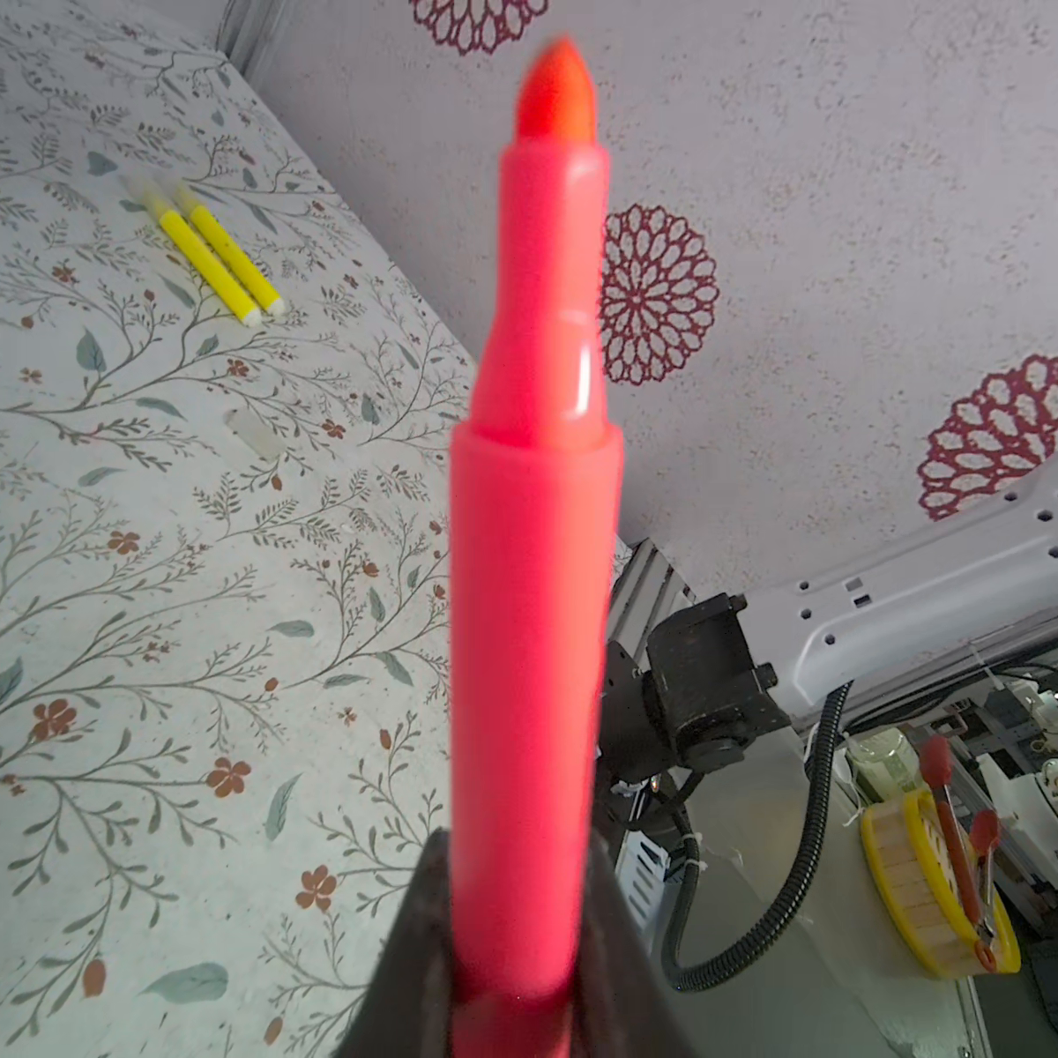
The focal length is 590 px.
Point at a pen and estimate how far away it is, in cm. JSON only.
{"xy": [534, 446], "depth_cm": 4.9}
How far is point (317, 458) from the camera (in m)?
0.43
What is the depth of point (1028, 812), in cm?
98.7
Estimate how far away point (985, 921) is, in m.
0.59
